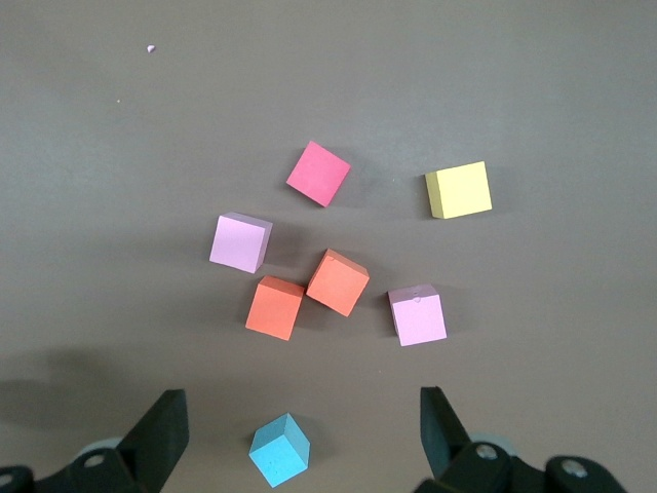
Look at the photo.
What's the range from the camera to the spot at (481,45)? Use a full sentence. The distance between the lens and the spot at (481,45) is 50.8 centimeters.
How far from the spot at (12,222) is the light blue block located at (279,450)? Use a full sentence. The straight-line distance between the light blue block located at (279,450) and the spot at (12,222) is 49.6 centimeters.
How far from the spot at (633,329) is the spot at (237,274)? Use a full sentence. The distance separating the spot at (237,274) and the spot at (633,329) is roughly 56.7 centimeters.
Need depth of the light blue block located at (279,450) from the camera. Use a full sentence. In camera coordinates, the light blue block located at (279,450) has a depth of 54.0 centimeters.
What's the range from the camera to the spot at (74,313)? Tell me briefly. The spot at (74,313) is at a depth of 57.7 centimeters.
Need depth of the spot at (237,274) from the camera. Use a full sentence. The distance from the camera to the spot at (237,274) comes out to 56.7 centimeters.
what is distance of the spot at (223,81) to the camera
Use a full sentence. Measured from the camera, the spot at (223,81) is 52.6 centimeters away.
